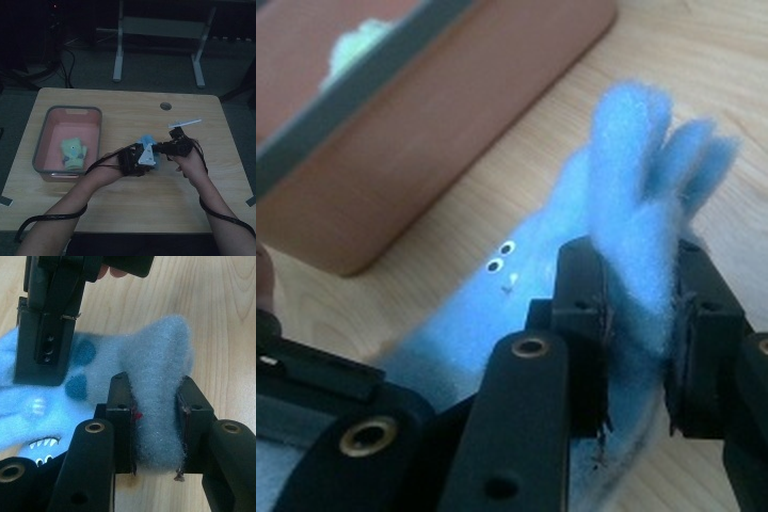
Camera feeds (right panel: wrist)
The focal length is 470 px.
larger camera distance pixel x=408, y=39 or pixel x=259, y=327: pixel x=408, y=39
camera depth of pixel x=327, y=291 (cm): 29.0
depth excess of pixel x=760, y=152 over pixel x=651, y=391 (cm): 11.4
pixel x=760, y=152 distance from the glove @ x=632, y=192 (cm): 14.1
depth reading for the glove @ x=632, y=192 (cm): 9.0
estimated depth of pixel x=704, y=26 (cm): 24.9
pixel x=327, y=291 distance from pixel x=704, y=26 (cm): 26.7
